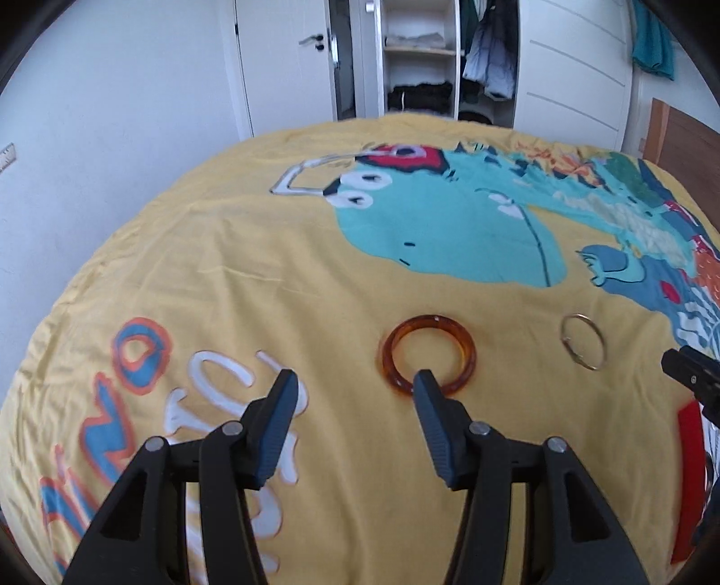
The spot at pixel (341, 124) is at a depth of 816 millimetres.
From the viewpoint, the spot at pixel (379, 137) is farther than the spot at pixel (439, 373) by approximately 449 millimetres.
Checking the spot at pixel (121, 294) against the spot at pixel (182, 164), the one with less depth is the spot at pixel (121, 294).
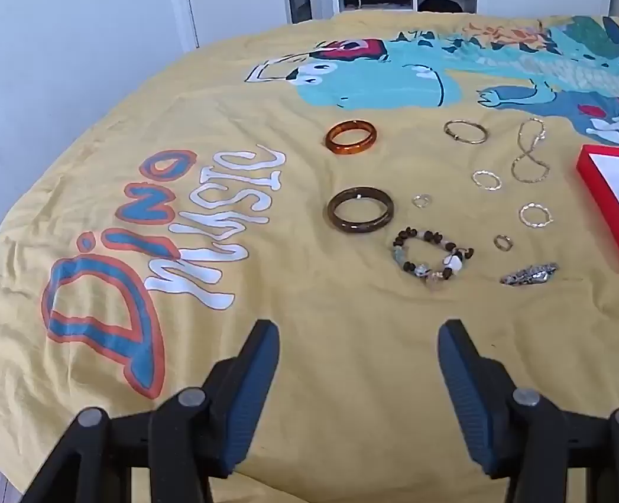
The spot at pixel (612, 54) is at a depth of 675 millimetres.
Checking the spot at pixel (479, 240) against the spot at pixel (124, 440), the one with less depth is the spot at pixel (124, 440).
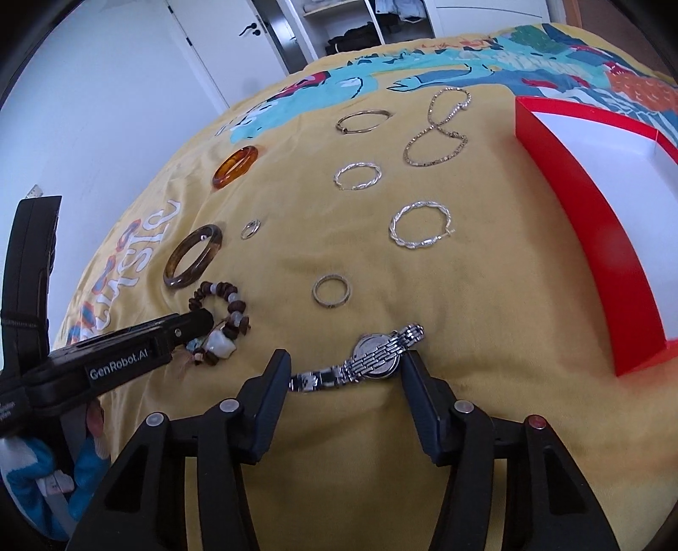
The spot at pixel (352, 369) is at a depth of 112 millimetres.
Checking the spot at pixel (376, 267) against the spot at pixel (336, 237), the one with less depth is the spot at pixel (376, 267).
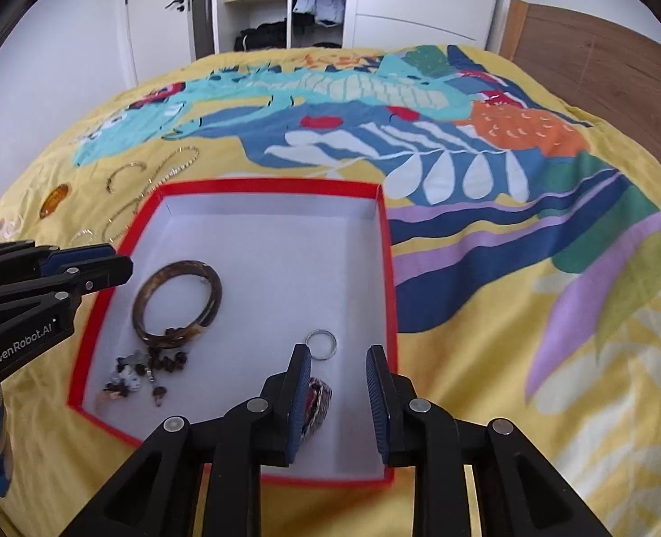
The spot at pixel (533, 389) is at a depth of 136 millimetres.
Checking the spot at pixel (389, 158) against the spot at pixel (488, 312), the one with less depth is the spot at pixel (488, 312).
